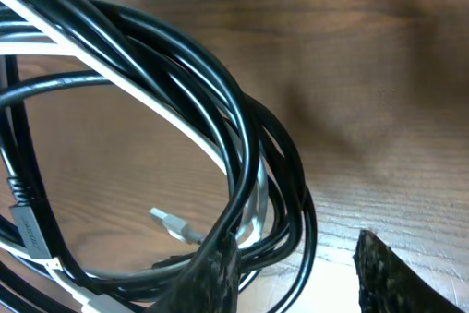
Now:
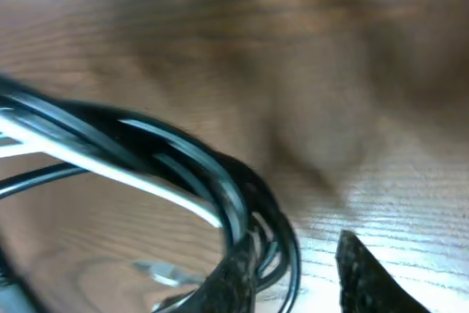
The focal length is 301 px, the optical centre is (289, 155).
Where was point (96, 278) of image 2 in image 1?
[96, 250]
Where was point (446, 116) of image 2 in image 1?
[443, 116]
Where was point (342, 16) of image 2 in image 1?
[357, 19]
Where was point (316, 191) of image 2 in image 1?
[320, 176]
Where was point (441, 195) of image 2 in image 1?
[434, 186]
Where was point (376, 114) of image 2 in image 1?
[381, 109]
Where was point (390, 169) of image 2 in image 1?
[389, 160]
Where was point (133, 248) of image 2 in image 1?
[137, 223]
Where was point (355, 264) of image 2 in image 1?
on the gripper
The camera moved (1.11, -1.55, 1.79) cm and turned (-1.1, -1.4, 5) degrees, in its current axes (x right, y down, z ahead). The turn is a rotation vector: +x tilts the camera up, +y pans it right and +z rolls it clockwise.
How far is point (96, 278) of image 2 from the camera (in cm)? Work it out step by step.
Same point in image 1: (96, 250)
Lens distortion: small
Corrected for the turn = (96, 250) rotated by (1.1, 1.4, -5) degrees = (116, 258)
Shift in x = 116 - 96 = 20 px
Pixels from centre = 116 - 289 = -173 px
Depth = (focal length * move right - pixels from centre * move ahead) / shift = (301 * 1.11 - (-173) * 1.79) / 20 = (334.11 - (-309.67)) / 20 = 643.78 / 20 = 32.2 cm
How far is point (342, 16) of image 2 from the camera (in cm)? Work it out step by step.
Same point in image 1: (357, 19)
Lens distortion: small
Corrected for the turn = (357, 19) rotated by (1.1, 1.4, -5) degrees = (353, 5)
Shift in x = 353 - 342 = 11 px
Pixels from centre = 353 - 289 = 64 px
Depth = (focal length * move right - pixels from centre * move ahead) / shift = (301 * 1.11 - 64 * 1.79) / 11 = (334.11 - 114.56) / 11 = 219.55 / 11 = 20.0 cm
